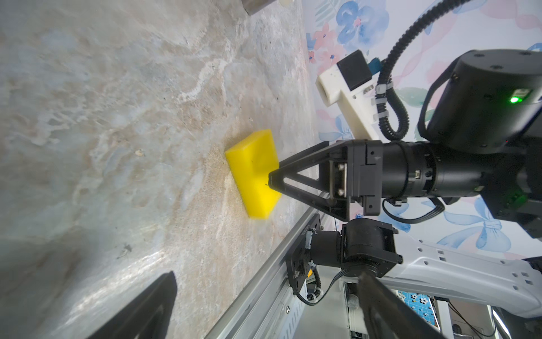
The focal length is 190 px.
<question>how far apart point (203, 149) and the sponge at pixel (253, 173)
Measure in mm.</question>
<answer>58</answer>
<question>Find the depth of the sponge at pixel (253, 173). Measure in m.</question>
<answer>0.209</answer>
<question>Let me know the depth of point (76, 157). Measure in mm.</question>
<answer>104</answer>
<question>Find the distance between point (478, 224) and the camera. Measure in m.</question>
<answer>0.497</answer>
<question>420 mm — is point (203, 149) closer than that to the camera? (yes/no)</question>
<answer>Yes.</answer>
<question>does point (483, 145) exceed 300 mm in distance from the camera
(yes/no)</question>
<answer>No.</answer>
